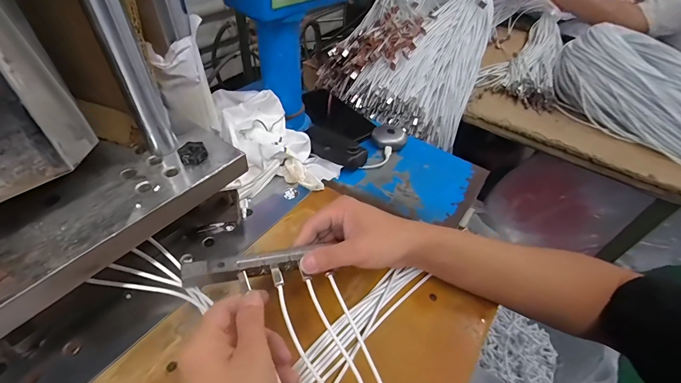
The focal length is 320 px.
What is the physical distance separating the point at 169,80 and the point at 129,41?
0.327 feet

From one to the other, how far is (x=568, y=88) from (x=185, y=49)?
0.731 m

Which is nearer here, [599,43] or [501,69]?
[599,43]

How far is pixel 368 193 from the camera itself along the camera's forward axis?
0.454 meters

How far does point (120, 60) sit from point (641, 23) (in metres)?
1.215

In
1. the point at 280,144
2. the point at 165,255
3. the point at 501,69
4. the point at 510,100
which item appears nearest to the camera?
the point at 165,255

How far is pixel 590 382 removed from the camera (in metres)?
0.515

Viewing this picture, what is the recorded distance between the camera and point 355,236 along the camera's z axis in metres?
0.315

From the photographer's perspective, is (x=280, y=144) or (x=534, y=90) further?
(x=534, y=90)

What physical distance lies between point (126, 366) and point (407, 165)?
16.03 inches

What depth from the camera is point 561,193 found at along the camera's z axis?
0.747 m

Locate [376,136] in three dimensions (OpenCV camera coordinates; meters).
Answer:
(0.058, -0.088, 0.511)

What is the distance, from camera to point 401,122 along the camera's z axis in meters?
0.658

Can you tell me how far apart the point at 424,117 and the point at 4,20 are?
58.3 centimetres

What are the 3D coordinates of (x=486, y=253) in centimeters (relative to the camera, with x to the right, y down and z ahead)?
(14.5, 6.2, 31.9)

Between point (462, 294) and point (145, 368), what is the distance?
31.2 cm

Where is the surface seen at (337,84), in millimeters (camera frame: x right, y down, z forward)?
(-7, -258, 772)

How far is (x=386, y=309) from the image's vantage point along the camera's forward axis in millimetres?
325

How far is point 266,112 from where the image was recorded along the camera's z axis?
465 millimetres

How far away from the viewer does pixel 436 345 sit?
1.058 ft

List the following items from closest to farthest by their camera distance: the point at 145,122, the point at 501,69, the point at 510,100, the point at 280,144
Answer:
the point at 145,122 < the point at 280,144 < the point at 510,100 < the point at 501,69

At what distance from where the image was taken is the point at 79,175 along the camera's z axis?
27.5 cm

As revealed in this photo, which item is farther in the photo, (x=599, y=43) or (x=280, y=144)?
(x=599, y=43)
